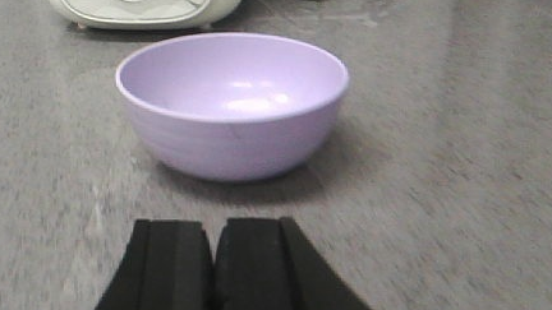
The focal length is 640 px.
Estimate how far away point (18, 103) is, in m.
0.472
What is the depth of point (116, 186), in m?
0.364
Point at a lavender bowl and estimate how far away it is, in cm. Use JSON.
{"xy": [226, 105], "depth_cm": 41.6}
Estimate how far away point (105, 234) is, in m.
0.322
